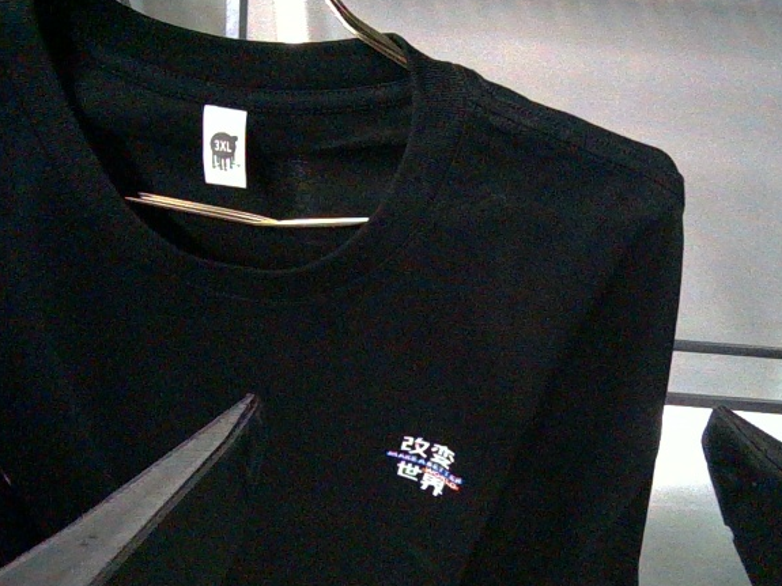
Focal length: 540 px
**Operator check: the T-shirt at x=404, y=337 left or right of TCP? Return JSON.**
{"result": "left"}

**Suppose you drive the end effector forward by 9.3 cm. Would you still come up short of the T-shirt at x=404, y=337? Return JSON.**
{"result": true}

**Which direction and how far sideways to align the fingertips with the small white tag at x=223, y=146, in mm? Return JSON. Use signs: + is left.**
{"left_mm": 98}

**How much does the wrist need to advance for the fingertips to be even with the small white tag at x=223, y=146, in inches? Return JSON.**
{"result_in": 6.2}

